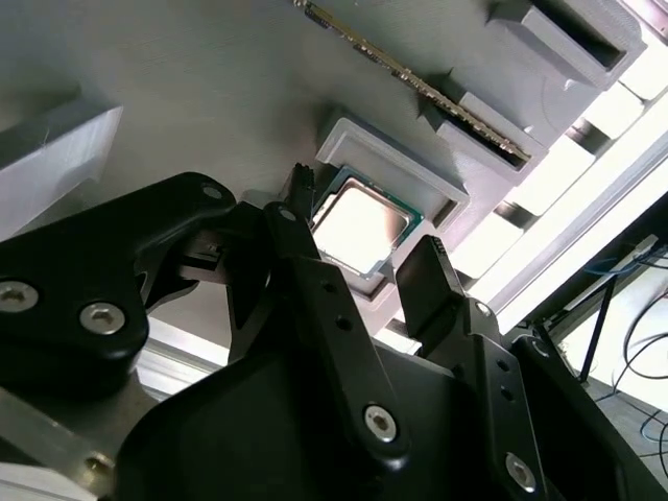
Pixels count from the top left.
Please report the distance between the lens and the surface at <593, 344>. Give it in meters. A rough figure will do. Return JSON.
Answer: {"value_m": 1.00}
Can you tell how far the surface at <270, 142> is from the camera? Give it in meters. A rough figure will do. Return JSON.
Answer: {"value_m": 0.15}
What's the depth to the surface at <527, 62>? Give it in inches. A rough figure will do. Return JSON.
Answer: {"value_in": 5}
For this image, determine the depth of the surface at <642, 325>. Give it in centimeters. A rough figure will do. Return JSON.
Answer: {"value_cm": 117}
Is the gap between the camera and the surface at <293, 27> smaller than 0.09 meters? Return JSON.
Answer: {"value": false}
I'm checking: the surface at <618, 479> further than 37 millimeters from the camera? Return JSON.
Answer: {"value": true}
